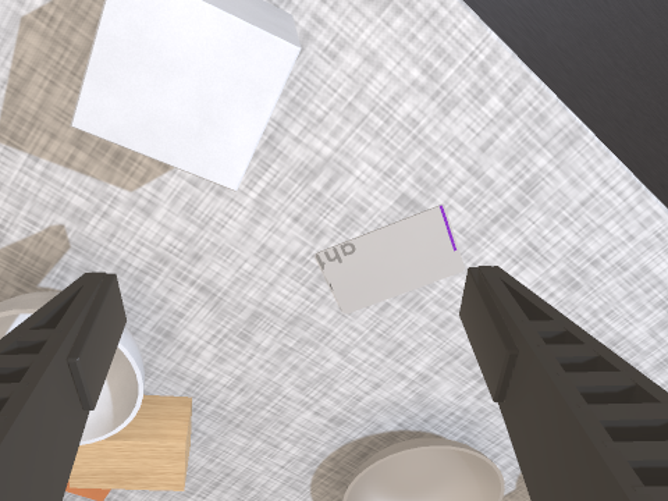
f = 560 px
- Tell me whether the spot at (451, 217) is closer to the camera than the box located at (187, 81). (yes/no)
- No
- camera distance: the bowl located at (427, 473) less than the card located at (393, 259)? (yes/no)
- No
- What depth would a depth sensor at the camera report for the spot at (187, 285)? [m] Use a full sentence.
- The picture puts the spot at (187, 285) at a depth of 0.358 meters.
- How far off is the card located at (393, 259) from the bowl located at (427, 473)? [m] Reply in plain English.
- Straight-line distance, the bowl located at (427, 473) to the card located at (393, 259): 0.220 meters.
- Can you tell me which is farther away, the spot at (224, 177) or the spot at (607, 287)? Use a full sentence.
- Measured from the camera, the farther of the spot at (224, 177) and the spot at (607, 287) is the spot at (607, 287).
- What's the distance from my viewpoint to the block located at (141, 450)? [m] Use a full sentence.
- Seen from the camera, the block located at (141, 450) lies at a depth of 0.373 meters.
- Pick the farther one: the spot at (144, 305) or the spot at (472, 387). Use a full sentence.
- From the camera's viewpoint, the farther of the spot at (144, 305) and the spot at (472, 387) is the spot at (472, 387).
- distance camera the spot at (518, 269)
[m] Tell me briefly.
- The scene depth at the spot at (518, 269) is 0.379 meters.
